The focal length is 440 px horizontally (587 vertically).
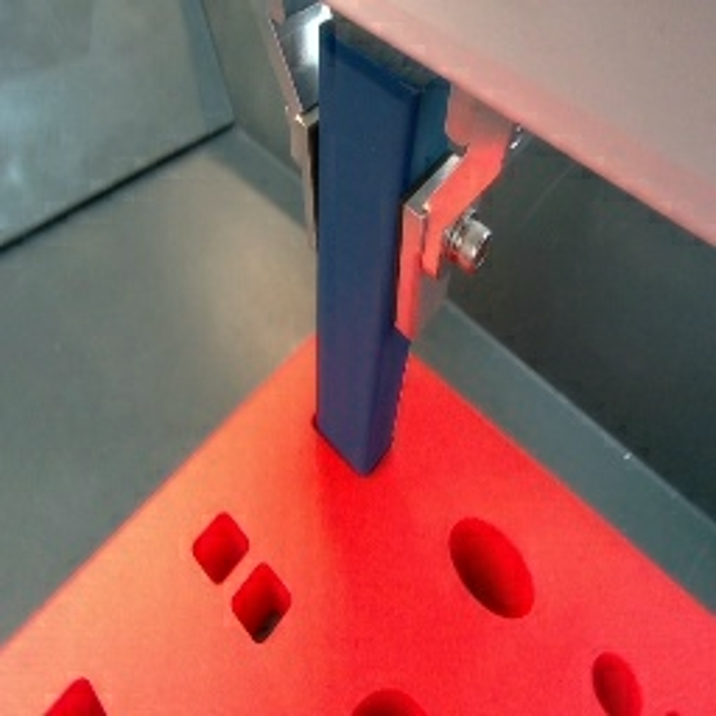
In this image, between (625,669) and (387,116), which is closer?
(387,116)

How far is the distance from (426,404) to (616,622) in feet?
0.337

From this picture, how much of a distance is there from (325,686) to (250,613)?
0.044m

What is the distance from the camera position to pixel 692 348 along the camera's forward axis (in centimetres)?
23.4

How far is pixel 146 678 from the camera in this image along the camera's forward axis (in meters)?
0.153

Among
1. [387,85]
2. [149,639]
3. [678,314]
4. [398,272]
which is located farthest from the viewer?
[678,314]

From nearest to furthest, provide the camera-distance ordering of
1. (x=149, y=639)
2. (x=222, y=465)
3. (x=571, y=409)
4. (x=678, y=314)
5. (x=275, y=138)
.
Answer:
(x=149, y=639) < (x=222, y=465) < (x=678, y=314) < (x=571, y=409) < (x=275, y=138)

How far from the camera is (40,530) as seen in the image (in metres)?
0.226

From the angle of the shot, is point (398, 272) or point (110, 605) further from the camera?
point (110, 605)

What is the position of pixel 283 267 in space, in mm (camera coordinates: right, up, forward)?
(-50, 52, 333)

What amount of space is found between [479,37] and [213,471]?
167 mm

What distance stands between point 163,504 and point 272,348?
0.124 metres

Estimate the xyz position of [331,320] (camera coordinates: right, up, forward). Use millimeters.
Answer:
(-7, 10, 163)

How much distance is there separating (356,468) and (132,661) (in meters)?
0.101

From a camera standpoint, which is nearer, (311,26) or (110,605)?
(311,26)

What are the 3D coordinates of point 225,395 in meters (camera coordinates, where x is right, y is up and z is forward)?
(-0.078, -0.018, 0.273)

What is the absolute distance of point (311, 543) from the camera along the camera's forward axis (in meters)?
0.181

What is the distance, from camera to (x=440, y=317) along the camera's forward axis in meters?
0.316

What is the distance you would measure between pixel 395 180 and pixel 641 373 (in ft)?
0.704

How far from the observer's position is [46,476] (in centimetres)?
24.0

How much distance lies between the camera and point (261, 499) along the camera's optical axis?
0.620 ft

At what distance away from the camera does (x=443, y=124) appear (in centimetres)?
11.2

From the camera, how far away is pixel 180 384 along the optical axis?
275 millimetres
